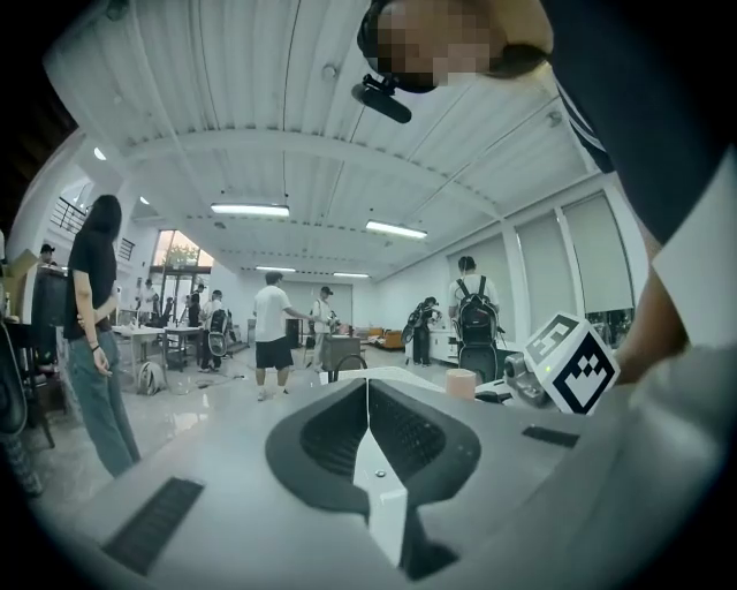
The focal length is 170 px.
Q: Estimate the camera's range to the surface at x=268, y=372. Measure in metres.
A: 2.935 m
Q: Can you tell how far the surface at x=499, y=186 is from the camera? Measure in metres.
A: 2.177 m
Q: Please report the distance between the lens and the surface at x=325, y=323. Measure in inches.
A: 125.2 in
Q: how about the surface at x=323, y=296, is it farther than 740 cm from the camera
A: no
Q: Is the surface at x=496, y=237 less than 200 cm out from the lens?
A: no
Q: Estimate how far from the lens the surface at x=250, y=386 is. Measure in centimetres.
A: 227.4 cm
